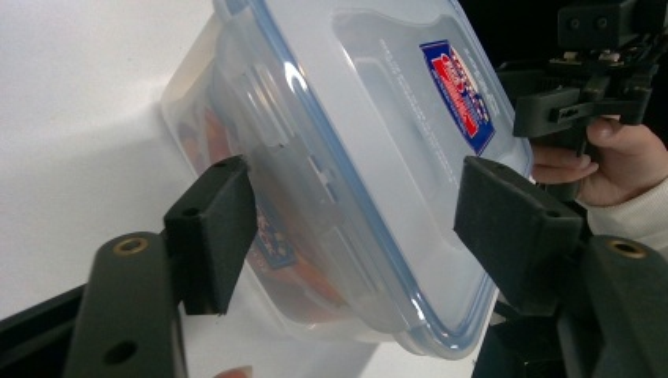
1. Along the viewing direction, how far away is the spot at pixel (564, 131) in centimeters?
24.6 centimetres
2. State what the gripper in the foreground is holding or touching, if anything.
The gripper's black jaws are on either side of a clear plastic container with a lid, though it isn't clear whether they are touching it.
3. Which is closest to the camera between the spot at pixel (635, 336) and the spot at pixel (339, 74)?
the spot at pixel (635, 336)
4. What's the depth to the container at (355, 148) in centimeters?
7.9 centimetres
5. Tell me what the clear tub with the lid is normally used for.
Storing food
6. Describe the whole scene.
A clear plastic container with a translucent lid and a blue and red label sits tilted in view over a white surface, with something orange or reddish visible through its side. Black gripper jaws frame it in the foreground. At the right, a hand in a light sleeve is next to another black device against a dark background.
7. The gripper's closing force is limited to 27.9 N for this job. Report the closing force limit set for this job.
27.9 N
